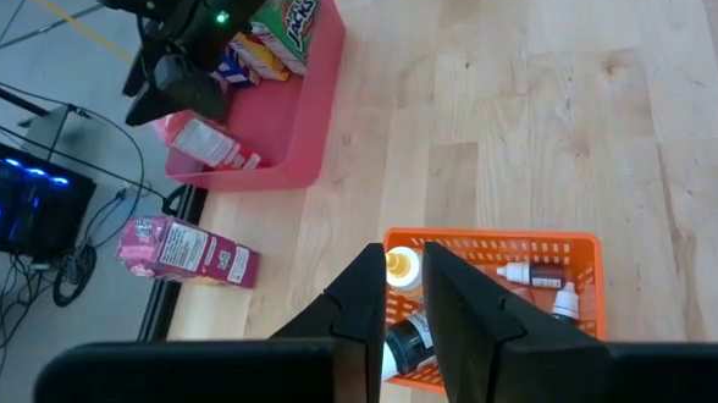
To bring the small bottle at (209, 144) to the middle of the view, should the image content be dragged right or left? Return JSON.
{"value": "right"}
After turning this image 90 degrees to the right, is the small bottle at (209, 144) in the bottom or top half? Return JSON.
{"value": "top"}
